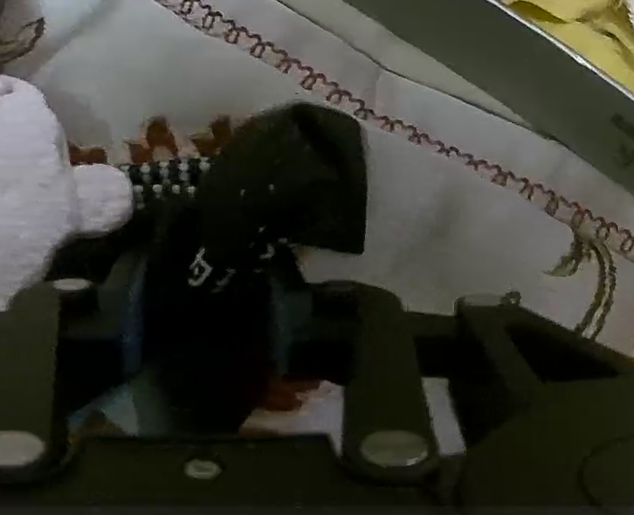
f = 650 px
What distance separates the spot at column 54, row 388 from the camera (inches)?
2.7 inches
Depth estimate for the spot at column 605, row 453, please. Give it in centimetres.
6.0 centimetres
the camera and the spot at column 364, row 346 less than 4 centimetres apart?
nope
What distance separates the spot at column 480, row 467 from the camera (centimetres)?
6.0 centimetres
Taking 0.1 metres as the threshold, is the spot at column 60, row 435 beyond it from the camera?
nope
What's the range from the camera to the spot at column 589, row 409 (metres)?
0.067 metres
